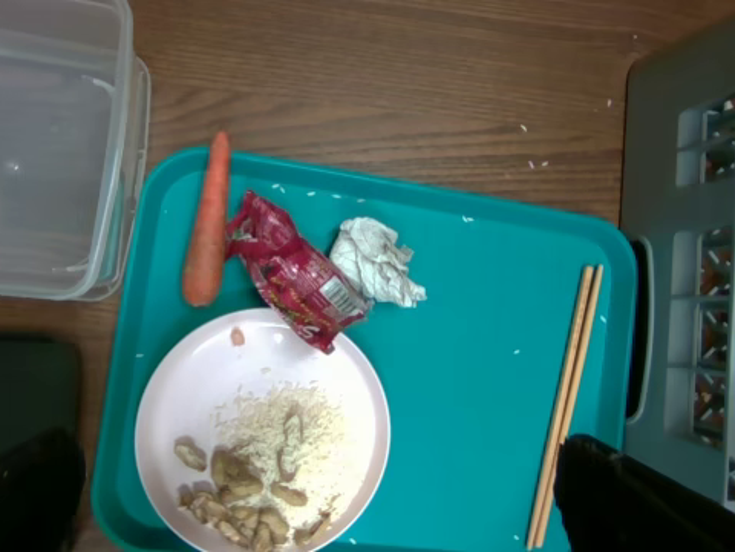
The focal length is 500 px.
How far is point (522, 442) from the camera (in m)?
0.412
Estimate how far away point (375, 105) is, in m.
0.413
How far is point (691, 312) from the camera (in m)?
0.370
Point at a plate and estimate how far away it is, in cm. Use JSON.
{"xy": [213, 368], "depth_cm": 37.5}
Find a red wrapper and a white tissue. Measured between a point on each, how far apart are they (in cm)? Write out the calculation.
Red wrapper: pixel (305, 289), depth ≈ 37.2 cm
White tissue: pixel (369, 259), depth ≈ 36.4 cm
Difference in the image plane ≈ 5.2 cm
Depth difference = 37.2 − 36.4 = 0.8 cm
Total distance = √(difference in the image plane² + depth difference²) = √(5.2² + 0.8²) = 5.3 cm
